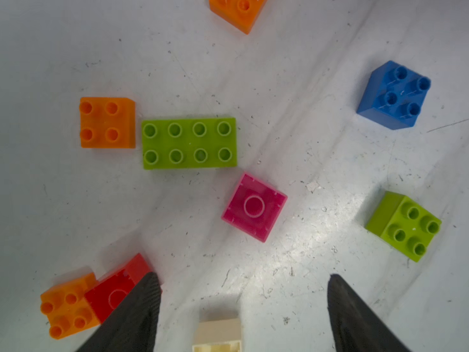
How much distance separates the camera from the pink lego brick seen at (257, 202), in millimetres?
I'd estimate 136 millimetres.
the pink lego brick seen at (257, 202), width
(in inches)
Looks like 1.2 inches.
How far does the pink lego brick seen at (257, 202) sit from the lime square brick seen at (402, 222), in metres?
Straight line: 0.096 metres.
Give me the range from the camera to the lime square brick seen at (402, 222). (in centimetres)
Its depth is about 14.1 centimetres.
